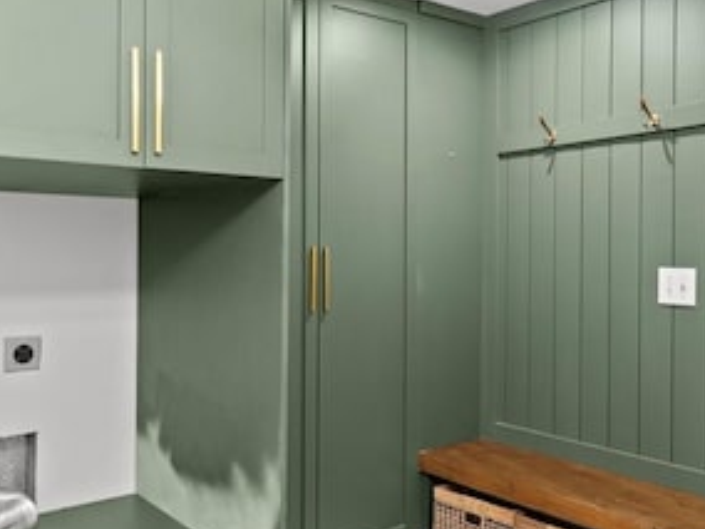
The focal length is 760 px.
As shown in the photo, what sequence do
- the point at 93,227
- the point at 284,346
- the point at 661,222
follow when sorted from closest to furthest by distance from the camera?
the point at 284,346, the point at 93,227, the point at 661,222

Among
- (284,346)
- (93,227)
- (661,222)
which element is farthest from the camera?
(661,222)

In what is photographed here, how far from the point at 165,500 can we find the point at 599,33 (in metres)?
2.23

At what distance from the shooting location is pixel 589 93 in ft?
9.48

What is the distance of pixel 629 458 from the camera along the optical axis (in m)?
2.78

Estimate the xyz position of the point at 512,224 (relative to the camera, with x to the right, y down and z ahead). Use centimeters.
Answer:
(65, -16, 316)

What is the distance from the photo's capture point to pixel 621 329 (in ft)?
9.25

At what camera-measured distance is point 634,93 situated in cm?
276

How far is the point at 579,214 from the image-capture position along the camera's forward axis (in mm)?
2932

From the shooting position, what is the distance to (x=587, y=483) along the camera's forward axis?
2709mm

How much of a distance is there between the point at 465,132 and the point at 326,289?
960 millimetres

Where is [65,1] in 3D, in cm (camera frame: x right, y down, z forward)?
(-60, -55, 156)

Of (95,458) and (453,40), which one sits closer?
(95,458)

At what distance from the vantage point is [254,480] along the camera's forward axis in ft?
6.47

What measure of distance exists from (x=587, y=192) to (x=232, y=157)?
159cm

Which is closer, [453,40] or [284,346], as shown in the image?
[284,346]

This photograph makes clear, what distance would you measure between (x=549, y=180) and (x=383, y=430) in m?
1.17

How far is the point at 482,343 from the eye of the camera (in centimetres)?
326

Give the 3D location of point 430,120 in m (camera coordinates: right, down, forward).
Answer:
(0.31, -0.58, 3.05)

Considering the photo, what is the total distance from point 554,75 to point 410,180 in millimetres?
693

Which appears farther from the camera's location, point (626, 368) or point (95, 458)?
point (626, 368)

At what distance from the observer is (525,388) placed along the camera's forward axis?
10.2ft

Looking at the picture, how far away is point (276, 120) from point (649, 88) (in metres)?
1.50
